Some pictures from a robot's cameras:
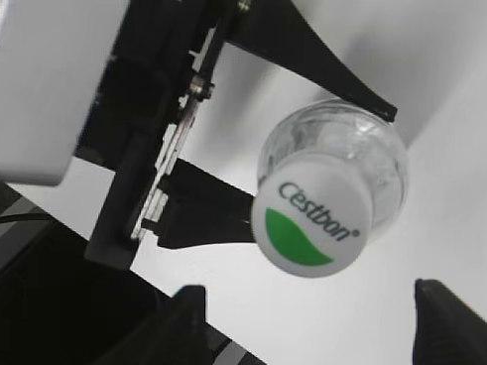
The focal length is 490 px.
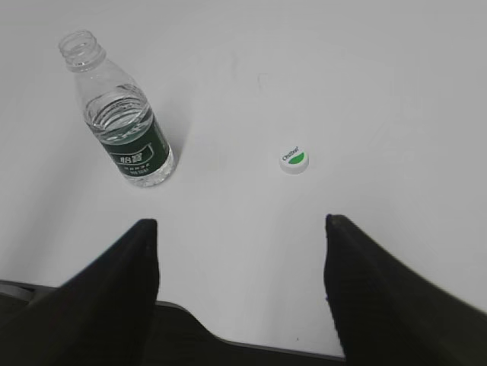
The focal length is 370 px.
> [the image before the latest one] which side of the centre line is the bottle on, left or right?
Right.
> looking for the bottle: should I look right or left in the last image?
Left.
